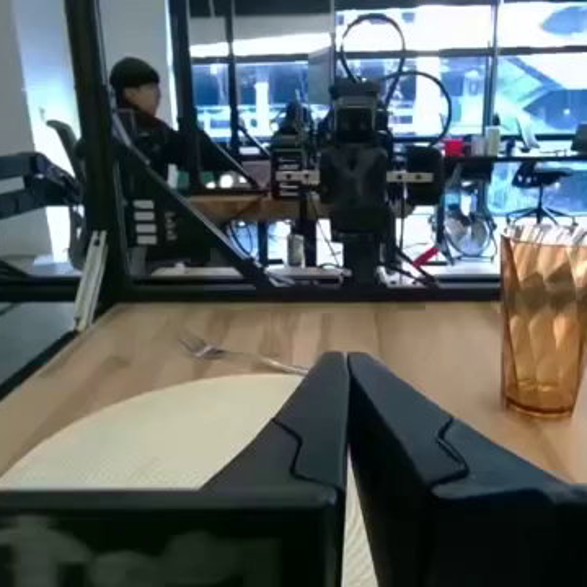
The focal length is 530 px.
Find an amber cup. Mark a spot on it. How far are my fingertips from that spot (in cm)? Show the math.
Where the fingertips would meet: at (357, 380), depth ≈ 10.9 cm
Amber cup: at (556, 258), depth ≈ 41.3 cm
Forward = object depth - fingertip depth = 41.3 - 10.9 = 30.4 cm
Right of the fingertips ≈ 18.5 cm
Down from the fingertips ≈ -4.3 cm
Distance = √(forward² + right² + down²) = √(30.4² + 18.5² + (-4.3)²) = 35.8 cm
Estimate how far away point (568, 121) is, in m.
3.96
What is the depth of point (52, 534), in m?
0.03
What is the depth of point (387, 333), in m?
0.65
